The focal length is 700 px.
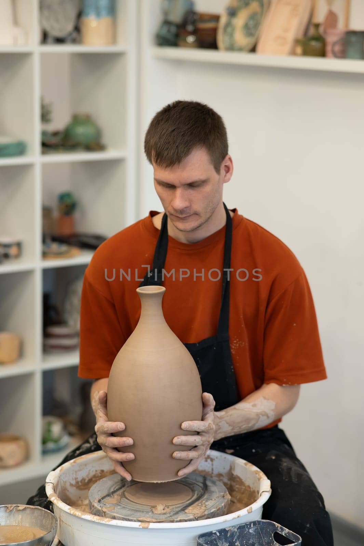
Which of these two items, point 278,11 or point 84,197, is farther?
point 84,197

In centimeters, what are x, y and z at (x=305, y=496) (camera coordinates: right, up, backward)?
(26, -47, -147)

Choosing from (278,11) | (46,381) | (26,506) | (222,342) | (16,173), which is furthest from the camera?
(46,381)

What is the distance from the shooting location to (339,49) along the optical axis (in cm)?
207

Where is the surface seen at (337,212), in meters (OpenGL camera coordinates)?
(0.50, 0.19, -2.23)

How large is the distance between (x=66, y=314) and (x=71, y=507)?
71.6 inches

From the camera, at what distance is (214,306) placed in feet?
5.44

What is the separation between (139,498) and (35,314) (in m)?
1.43

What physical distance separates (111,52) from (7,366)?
4.30ft

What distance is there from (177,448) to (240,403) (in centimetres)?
31

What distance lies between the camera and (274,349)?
65.1 inches

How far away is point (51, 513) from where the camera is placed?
1273 millimetres

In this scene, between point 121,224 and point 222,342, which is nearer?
point 222,342

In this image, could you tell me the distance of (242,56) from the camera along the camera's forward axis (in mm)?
2342

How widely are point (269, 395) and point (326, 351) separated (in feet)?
2.57

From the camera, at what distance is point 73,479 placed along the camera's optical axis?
149cm

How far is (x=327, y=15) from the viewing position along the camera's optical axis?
2158mm

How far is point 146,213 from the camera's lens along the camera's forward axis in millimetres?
2887

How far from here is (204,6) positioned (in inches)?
107

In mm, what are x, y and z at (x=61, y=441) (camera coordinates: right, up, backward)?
(-495, -694, -2855)

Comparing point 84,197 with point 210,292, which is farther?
point 84,197

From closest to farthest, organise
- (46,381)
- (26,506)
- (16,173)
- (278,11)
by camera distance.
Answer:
(26,506) < (278,11) < (16,173) < (46,381)

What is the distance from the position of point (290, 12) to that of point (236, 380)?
4.15 ft
